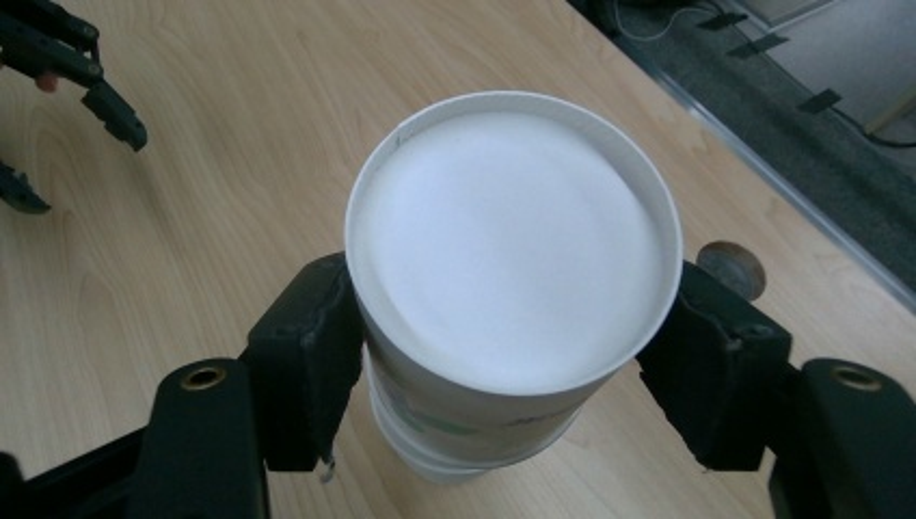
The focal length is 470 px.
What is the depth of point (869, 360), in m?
0.308
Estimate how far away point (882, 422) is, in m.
0.056
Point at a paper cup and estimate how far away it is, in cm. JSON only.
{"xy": [513, 230], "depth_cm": 8.5}
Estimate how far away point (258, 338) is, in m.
0.067
